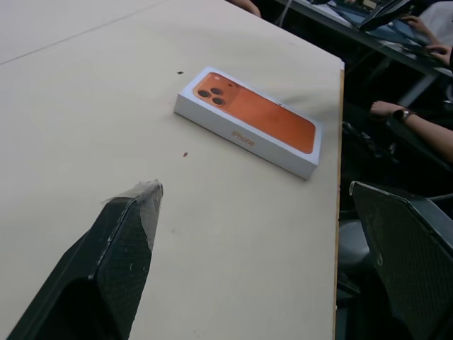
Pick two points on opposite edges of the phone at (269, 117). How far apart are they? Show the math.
True size ≈ 15.5 cm
Opposite edges: (200, 82), (313, 140)
Size in pixels = √((313 − 200)² + (140 − 82)²) = 127 px
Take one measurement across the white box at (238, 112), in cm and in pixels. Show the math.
True size ≈ 17.2 cm
Opposite edges: (187, 86), (319, 155)
Size in pixels = √((319 − 187)² + (155 − 86)²) = 149 px
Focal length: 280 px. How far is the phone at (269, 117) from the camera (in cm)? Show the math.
Depth = focal length × true size / size in pixels = 280 × 15.5 / 127 = 34.2 cm
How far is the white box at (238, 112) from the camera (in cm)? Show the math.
Depth = focal length × true size / size in pixels = 280 × 17.2 / 149 = 32.3 cm
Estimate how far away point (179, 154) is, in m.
0.274
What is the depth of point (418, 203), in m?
0.073
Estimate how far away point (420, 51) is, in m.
1.074
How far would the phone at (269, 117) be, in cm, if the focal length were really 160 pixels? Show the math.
Depth = focal length × true size / size in pixels = 160 × 15.5 / 127 = 19.5 cm
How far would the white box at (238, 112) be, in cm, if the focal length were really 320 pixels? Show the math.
Depth = focal length × true size / size in pixels = 320 × 17.2 / 149 = 36.9 cm
